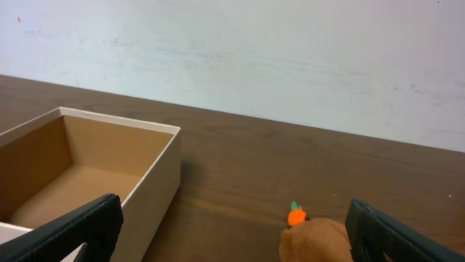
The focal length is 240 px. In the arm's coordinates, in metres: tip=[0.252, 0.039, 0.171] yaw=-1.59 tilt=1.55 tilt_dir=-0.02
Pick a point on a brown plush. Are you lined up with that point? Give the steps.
Brown plush: pixel (315, 240)
Where the gripper would land if lowered straight down: below the picture
Gap right in the picture: about 0.084 m
Gap up in the picture: about 0.081 m
Picture right, in the arm's axes = (cos(yaw), sin(yaw)) = (cos(-1.59), sin(-1.59)) = (-0.019, -1.000)
Picture up, in the arm's axes = (-sin(yaw), cos(yaw)) = (1.000, -0.019)
Move = gap right * picture right + gap up * picture up = 0.084 * (-0.019, -1.000) + 0.081 * (1.000, -0.019) = (0.079, -0.086) m
Goal = tip + move = (0.252, 0.039) + (0.079, -0.086) = (0.331, -0.047) m
Distance to move = sqrt(0.079^2 + (-0.086)^2) = 0.117 m
Lined up (within 0.02 m)? 0.117 >= 0.02, so no
